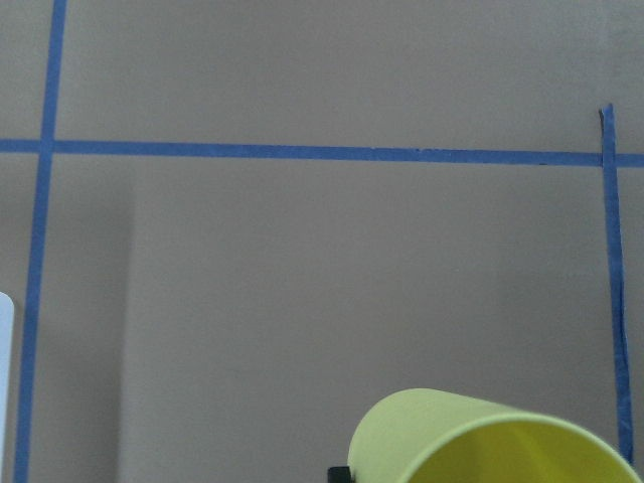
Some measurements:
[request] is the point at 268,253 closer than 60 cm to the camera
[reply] Yes.
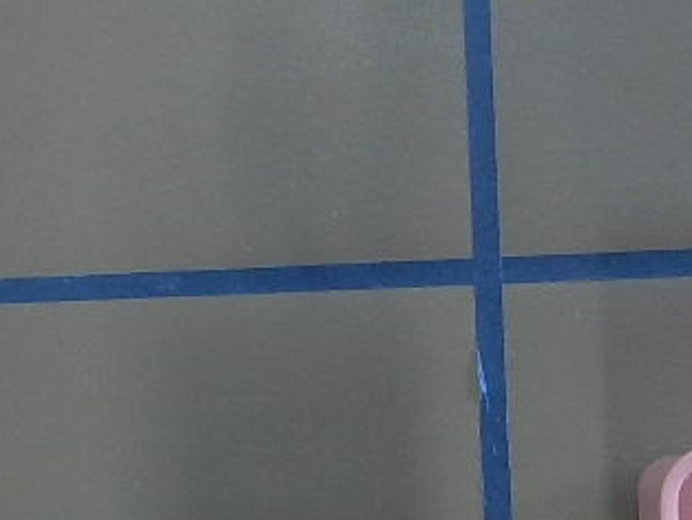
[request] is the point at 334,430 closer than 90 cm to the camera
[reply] Yes.
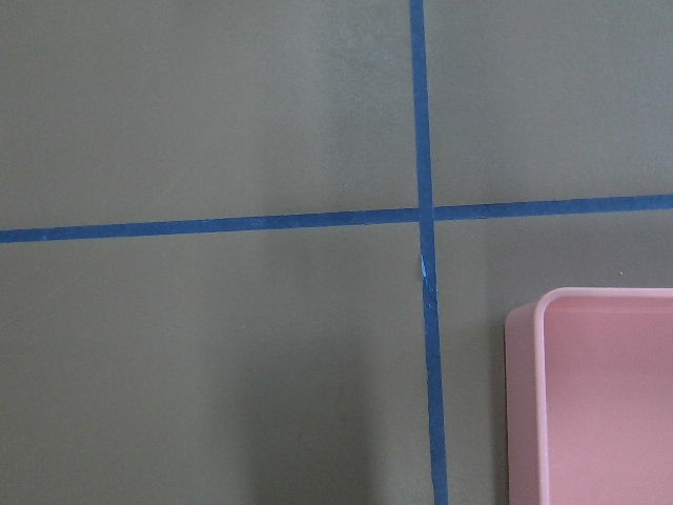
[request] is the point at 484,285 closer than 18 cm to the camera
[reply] No.
